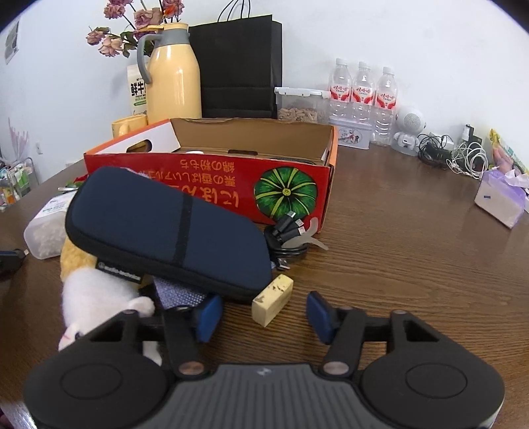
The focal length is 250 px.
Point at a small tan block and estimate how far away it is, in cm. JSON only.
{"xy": [274, 297], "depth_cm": 14.8}
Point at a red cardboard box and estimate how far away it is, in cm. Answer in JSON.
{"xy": [261, 169], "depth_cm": 21.3}
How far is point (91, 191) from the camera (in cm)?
11.3
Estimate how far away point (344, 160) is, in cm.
43.6
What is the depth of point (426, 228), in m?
0.256
